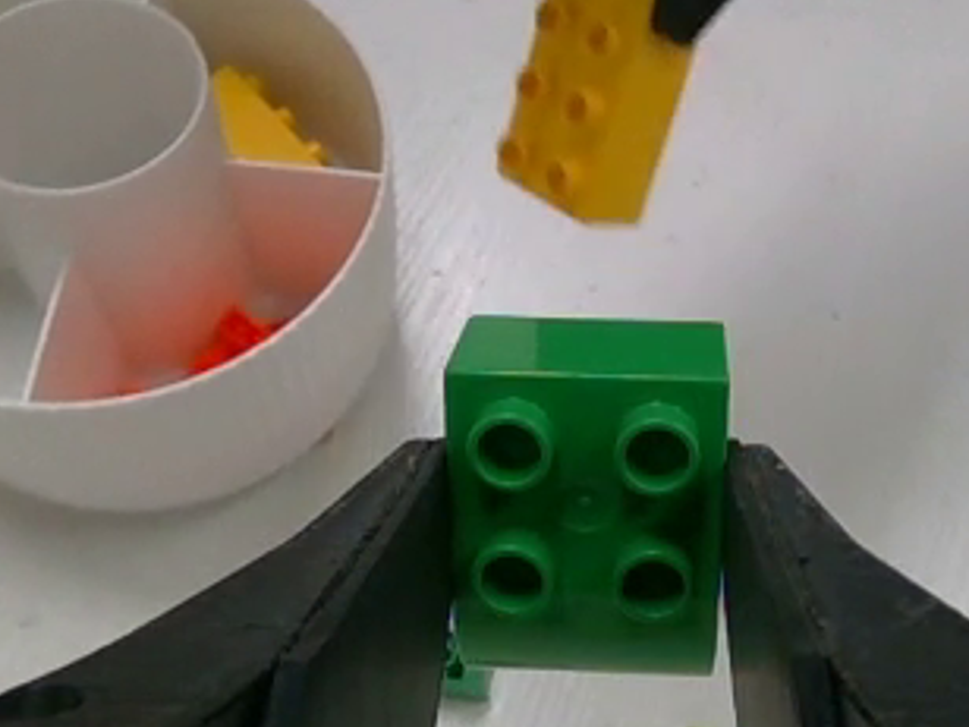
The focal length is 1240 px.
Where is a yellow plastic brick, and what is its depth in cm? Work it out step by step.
Location: (599, 83)
Opposite edges: (532, 50), (681, 91)
Apparent size = √((681 − 532)² + (91 − 50)²) = 155 px
Real size ≈ 3.5 cm
Depth = focal length × real size / apparent size = 1240 × 3.5 / 155 = 28.0 cm
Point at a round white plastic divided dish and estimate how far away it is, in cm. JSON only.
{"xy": [33, 225], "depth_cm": 28.8}
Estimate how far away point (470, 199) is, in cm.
43.4
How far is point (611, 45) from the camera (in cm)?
26.4
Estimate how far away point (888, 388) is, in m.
0.42
